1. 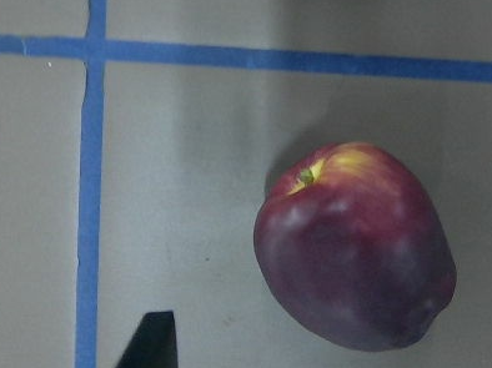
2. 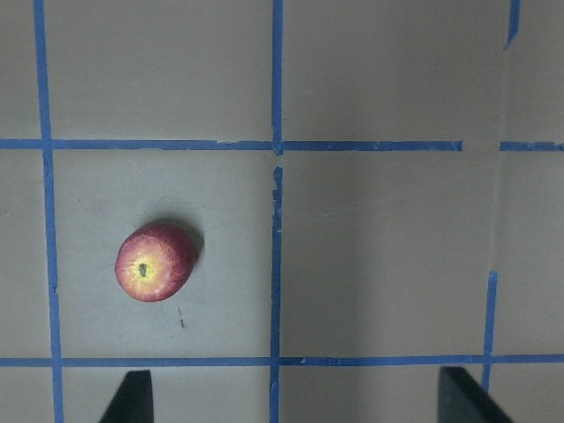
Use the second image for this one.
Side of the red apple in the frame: left.
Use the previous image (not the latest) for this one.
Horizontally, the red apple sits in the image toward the right.
